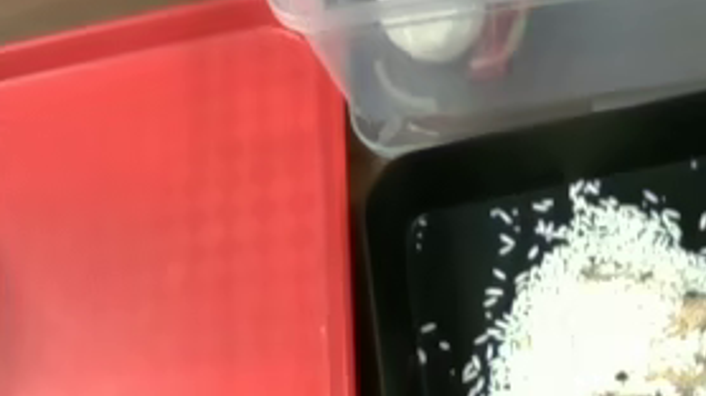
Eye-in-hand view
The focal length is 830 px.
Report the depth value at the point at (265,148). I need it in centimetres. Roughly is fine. 41
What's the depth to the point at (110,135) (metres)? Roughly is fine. 0.43
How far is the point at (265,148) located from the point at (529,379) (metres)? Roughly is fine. 0.17
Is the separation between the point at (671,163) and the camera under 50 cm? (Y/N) Y
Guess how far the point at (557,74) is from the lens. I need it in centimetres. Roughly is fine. 34
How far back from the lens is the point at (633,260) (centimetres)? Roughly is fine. 34
